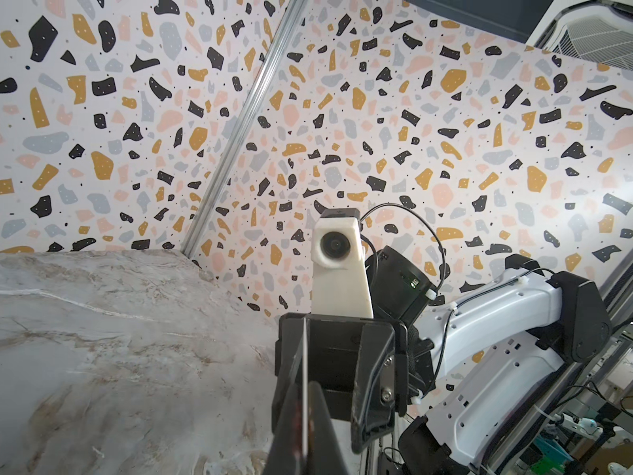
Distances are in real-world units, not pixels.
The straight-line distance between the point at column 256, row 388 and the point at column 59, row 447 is 11.5 inches.
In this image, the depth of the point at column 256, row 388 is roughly 19.5 inches.
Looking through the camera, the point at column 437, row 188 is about 29.3 inches away.
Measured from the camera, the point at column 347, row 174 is 31.4 inches away.
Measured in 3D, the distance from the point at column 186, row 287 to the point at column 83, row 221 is 10.1 inches.
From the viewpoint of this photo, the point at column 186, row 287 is 26.1 inches away.
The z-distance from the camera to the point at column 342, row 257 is 7.7 inches.
